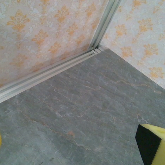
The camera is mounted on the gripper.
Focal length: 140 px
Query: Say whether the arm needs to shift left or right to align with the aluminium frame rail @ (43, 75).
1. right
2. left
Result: 2
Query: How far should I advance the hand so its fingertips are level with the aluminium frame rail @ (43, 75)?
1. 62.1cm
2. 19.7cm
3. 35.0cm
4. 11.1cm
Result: 3
